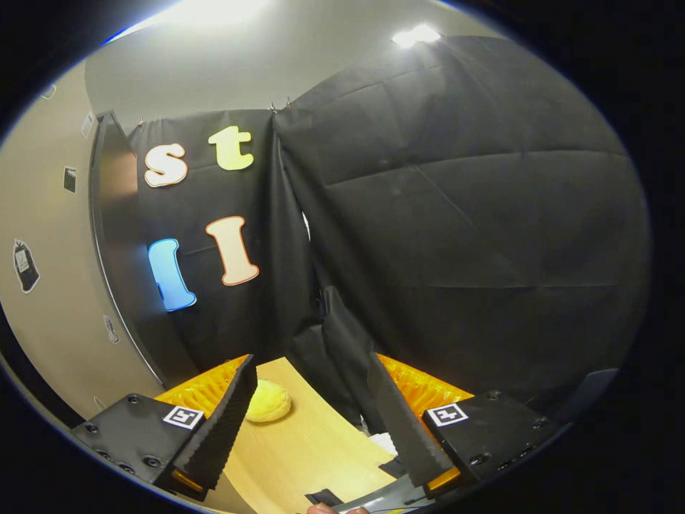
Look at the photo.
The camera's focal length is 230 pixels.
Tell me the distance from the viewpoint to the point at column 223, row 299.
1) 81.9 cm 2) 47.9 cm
1)

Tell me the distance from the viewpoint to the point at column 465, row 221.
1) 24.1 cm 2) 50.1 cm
2)

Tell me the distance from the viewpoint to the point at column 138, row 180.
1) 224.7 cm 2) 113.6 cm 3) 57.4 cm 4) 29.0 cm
3)

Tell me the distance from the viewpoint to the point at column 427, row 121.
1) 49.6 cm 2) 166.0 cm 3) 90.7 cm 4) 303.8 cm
1)

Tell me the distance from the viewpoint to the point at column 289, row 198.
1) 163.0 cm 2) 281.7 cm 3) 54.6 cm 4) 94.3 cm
4)

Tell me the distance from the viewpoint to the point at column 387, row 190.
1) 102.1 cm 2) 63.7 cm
2)

